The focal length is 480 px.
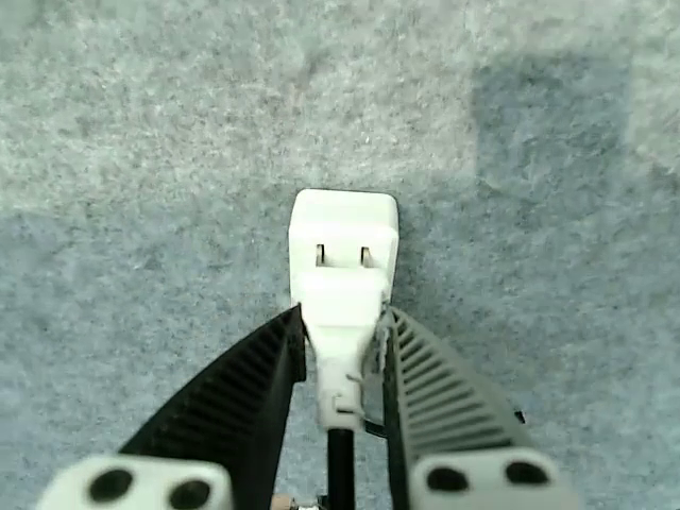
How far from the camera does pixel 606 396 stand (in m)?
0.19

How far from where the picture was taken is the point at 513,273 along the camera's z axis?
15.0cm

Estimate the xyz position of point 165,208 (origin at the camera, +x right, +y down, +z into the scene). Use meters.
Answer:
(-0.052, -0.014, 0.143)

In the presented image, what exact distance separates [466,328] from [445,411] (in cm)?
8.0

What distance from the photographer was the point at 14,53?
0.12 m

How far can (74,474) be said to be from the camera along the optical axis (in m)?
0.07

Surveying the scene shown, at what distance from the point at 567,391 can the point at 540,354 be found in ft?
0.09

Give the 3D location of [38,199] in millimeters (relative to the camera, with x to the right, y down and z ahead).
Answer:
(-90, -17, 144)

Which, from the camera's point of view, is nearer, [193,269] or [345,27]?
[345,27]

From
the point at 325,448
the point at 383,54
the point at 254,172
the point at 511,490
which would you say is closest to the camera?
the point at 511,490

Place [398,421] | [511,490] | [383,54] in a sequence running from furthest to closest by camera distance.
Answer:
[383,54] → [398,421] → [511,490]

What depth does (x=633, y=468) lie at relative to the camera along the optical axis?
21.9 centimetres

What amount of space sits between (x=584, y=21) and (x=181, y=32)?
90 millimetres

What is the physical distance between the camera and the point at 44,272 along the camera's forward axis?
0.16m

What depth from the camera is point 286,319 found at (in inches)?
4.98

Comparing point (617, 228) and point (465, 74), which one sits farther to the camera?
point (617, 228)

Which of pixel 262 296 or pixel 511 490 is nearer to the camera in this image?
pixel 511 490

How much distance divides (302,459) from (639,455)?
152 millimetres

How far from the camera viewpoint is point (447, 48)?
0.359 feet

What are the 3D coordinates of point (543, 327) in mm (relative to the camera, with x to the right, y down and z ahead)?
(69, 25, 165)

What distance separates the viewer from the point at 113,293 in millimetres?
168

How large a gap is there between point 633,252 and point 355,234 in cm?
8.4

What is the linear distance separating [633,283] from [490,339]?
0.05m
